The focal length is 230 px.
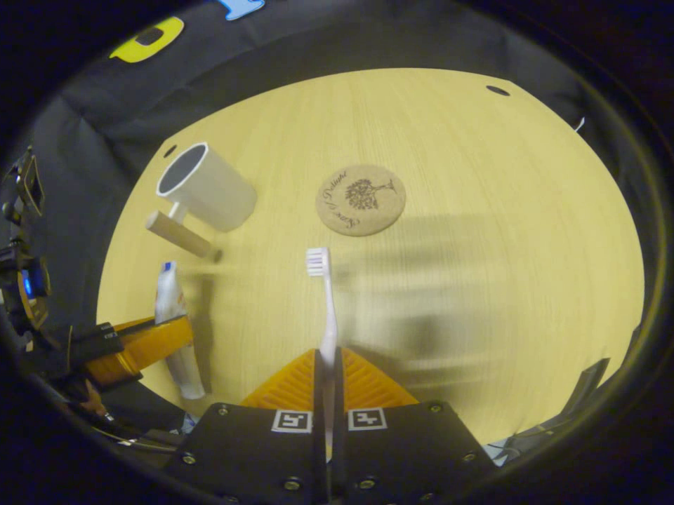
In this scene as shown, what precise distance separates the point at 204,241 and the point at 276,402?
187mm

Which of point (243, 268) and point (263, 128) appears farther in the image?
point (263, 128)

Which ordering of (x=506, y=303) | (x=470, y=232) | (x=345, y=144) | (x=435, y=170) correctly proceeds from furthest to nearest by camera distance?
(x=345, y=144)
(x=435, y=170)
(x=470, y=232)
(x=506, y=303)

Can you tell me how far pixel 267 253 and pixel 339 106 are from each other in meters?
0.291

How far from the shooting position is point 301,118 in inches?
11.98

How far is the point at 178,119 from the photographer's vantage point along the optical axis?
48.3 centimetres

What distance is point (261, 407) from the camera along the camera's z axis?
0.072 m

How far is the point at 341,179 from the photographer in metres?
0.218

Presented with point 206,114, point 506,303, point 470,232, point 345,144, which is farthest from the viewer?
point 206,114

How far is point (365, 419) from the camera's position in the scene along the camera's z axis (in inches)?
2.49

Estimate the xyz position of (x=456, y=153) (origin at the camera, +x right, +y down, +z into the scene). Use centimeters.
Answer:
(13.5, -12.7, 20.6)

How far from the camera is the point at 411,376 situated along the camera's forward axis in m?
0.139

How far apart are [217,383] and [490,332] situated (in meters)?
0.254

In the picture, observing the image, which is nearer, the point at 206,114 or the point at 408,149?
the point at 408,149

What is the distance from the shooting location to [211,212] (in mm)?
194

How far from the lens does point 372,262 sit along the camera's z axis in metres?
0.183

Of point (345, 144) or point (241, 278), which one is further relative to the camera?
point (345, 144)

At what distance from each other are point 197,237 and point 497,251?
274 millimetres

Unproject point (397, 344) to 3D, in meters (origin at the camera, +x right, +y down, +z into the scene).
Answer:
(0.046, 0.077, 0.152)

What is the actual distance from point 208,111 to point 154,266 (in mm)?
585

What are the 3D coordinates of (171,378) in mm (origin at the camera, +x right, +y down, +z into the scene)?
(-210, 182, 186)

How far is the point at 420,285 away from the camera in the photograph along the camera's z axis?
0.166m

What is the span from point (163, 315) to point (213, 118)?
1.991ft
